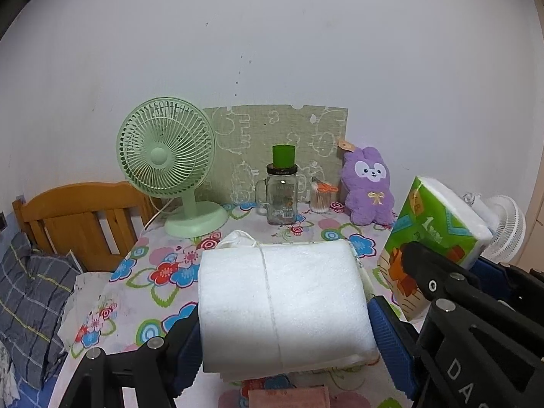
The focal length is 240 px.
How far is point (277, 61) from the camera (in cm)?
49.3
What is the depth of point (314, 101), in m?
0.56
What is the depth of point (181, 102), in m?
0.35
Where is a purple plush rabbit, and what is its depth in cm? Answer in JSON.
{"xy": [371, 188], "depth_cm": 56.8}
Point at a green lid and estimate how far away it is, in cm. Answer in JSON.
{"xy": [284, 156], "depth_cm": 50.5}
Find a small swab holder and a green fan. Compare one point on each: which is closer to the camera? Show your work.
Small swab holder: at (323, 200), depth ≈ 62.3 cm
Green fan: at (167, 165), depth ≈ 39.1 cm
Compare the depths: 39.1 < 62.3
Closer to the camera: green fan
